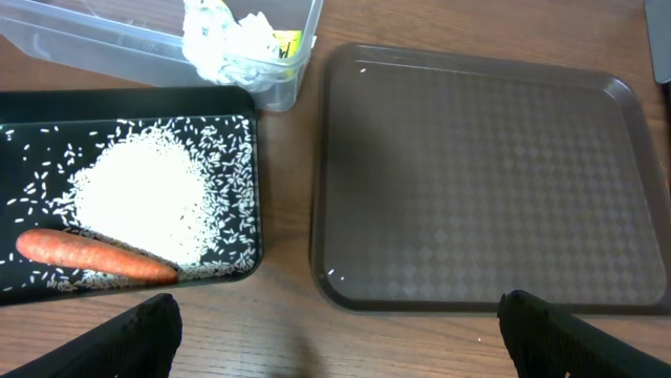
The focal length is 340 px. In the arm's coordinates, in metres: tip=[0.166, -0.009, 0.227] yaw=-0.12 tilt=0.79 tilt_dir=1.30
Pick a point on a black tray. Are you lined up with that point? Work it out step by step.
Black tray: at (490, 190)
Spot straight below the gripper: (300, 304)
Offset right in the picture ≈ 0.204 m
Offset up in the picture ≈ 0.121 m
Picture right, in the arm's axes = (cos(yaw), sin(yaw)) = (cos(-0.12), sin(-0.12)) = (0.993, -0.120)
Picture up, in the arm's axes = (-sin(yaw), cos(yaw)) = (0.120, 0.993)
Move = offset right * picture right + offset up * picture up = 0.204 * (0.993, -0.120) + 0.121 * (0.120, 0.993) = (0.217, 0.096) m
New position = tip + move = (0.166, -0.009) + (0.217, 0.096) = (0.383, 0.087) m
Length of the move = sqrt(0.217^2 + 0.096^2) = 0.237 m
Lined up (within 0.02 m)? 0.237 >= 0.02, so no
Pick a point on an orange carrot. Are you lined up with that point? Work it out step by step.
Orange carrot: at (52, 247)
Spot straight below the gripper: (300, 304)
Offset right in the picture ≈ -0.211 m
Offset up in the picture ≈ 0.044 m
Picture right, in the arm's axes = (cos(yaw), sin(yaw)) = (cos(-0.12), sin(-0.12)) = (0.993, -0.120)
Picture up, in the arm's axes = (-sin(yaw), cos(yaw)) = (0.120, 0.993)
Move = offset right * picture right + offset up * picture up = -0.211 * (0.993, -0.120) + 0.044 * (0.120, 0.993) = (-0.204, 0.069) m
New position = tip + move = (0.166, -0.009) + (-0.204, 0.069) = (-0.038, 0.060) m
Length of the move = sqrt((-0.204)^2 + 0.069^2) = 0.215 m
Lined up (within 0.02 m)? 0.215 >= 0.02, so no
